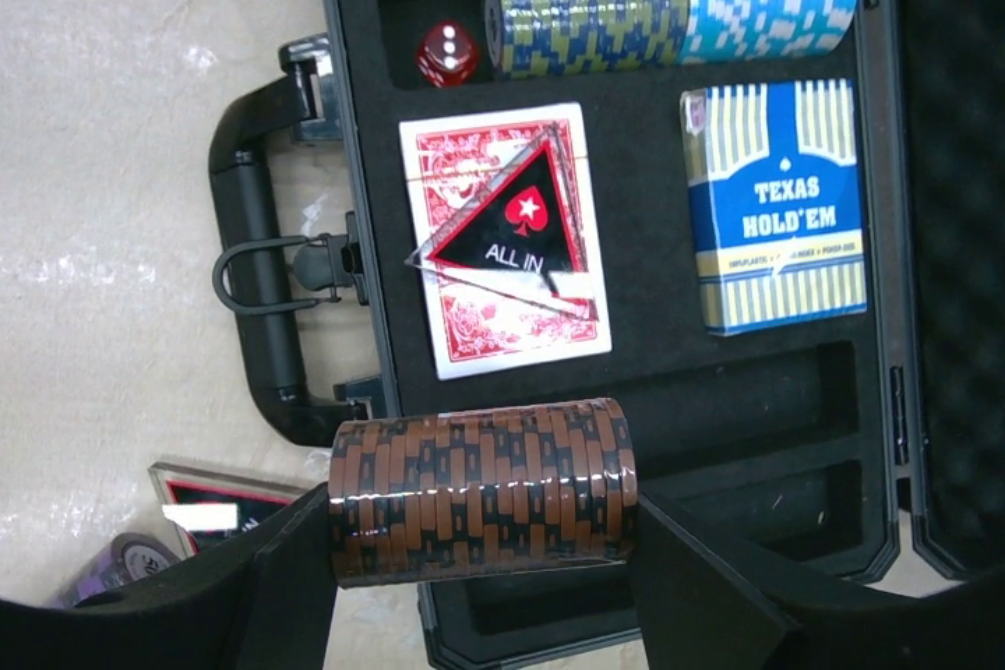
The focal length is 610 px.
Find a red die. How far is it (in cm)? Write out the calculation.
Position in the image: (448, 55)
Edges: (426, 77), (468, 35)
Span in the image = sqrt((468 - 426)^2 + (77 - 35)^2) = 59 px
Physical span ≈ 2.1 cm
Distance from the camera = focal length * physical span / span in the image = 610 * 2.1 / 59 = 21.7 cm
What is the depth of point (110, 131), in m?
0.245
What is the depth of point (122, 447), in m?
0.256
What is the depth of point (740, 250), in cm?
22.7
